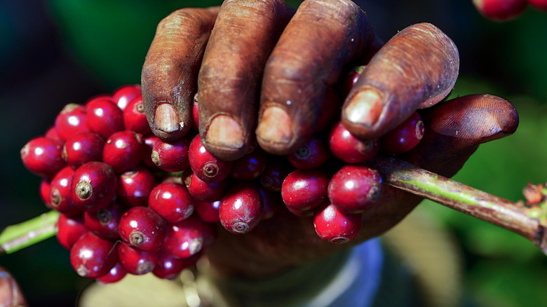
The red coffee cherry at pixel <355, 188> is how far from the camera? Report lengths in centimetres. 14.8 cm
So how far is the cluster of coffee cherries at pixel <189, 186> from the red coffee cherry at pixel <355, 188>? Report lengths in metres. 0.050 m
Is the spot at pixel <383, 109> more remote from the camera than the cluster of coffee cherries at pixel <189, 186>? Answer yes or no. No
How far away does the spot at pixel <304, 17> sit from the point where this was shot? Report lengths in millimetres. 157 mm
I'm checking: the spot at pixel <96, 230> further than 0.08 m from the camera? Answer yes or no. Yes
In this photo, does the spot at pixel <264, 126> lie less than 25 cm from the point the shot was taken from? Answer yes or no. Yes
